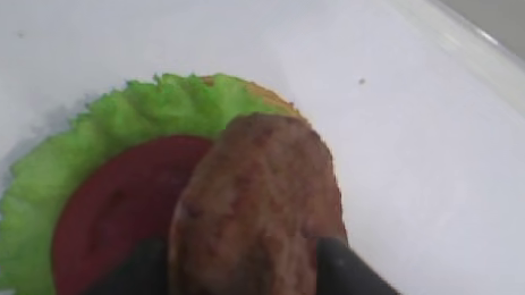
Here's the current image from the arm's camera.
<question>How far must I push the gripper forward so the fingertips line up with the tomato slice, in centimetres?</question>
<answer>Approximately 5.1 cm.</answer>
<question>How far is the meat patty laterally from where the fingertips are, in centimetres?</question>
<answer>0.1 cm right.</answer>
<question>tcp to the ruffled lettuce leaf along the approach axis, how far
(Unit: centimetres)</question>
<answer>Approximately 5.9 cm.</answer>
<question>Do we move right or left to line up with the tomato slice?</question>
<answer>Left.</answer>
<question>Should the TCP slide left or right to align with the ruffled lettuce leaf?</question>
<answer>Left.</answer>
